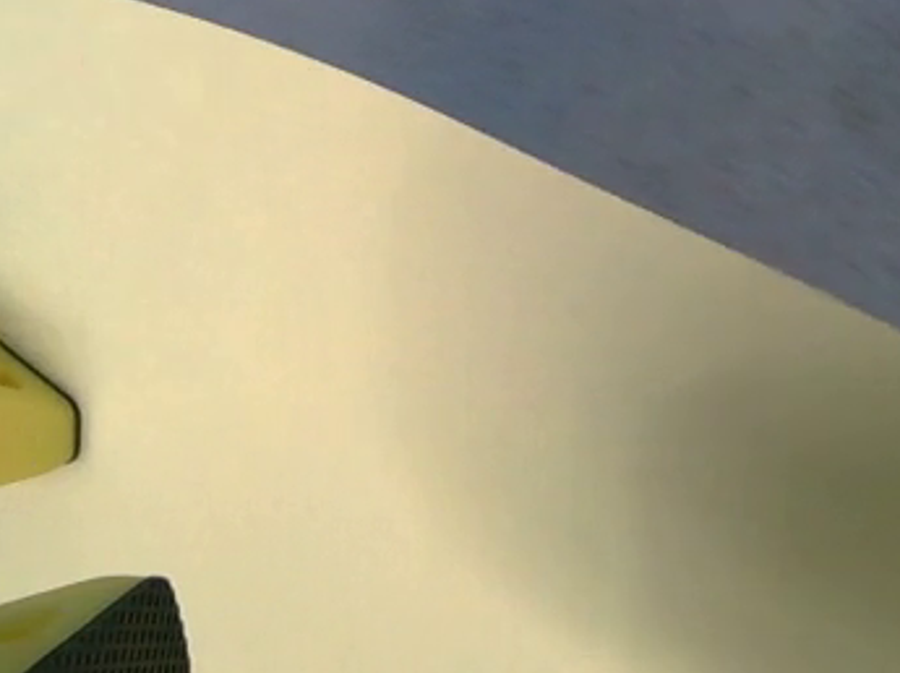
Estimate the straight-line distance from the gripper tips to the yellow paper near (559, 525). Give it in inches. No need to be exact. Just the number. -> 2
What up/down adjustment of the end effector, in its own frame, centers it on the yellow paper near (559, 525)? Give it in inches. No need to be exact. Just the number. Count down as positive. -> 1
